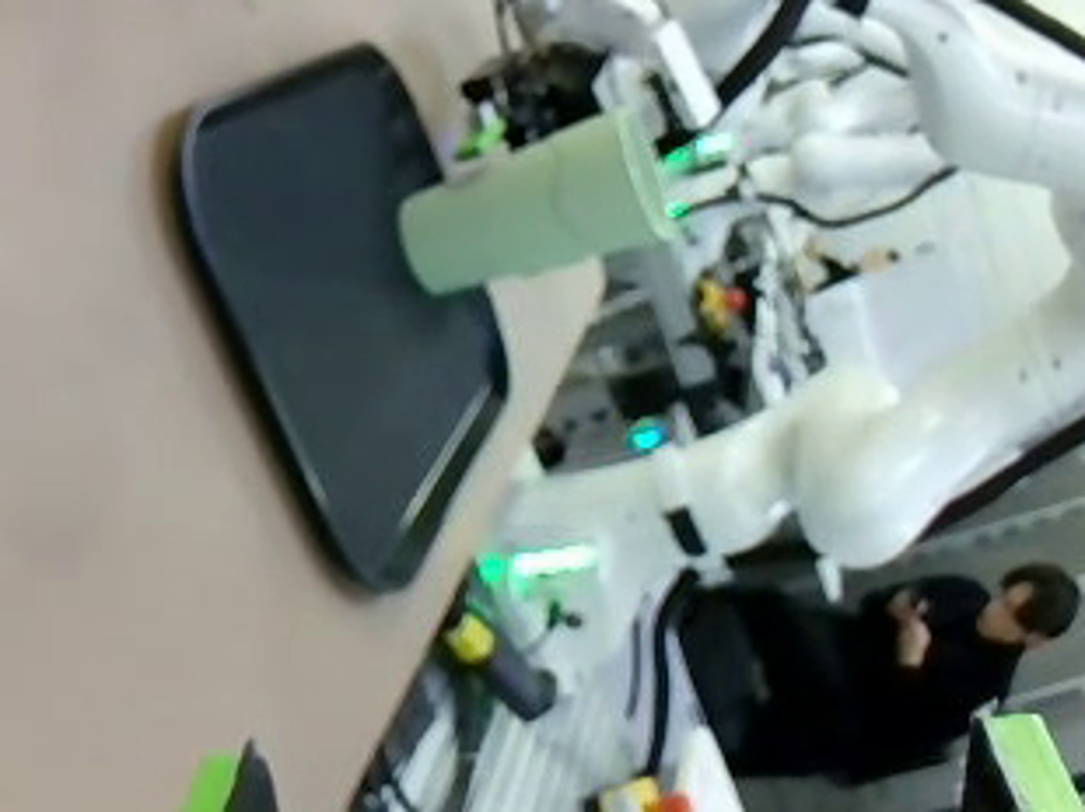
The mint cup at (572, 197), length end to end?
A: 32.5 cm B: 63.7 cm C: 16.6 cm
C
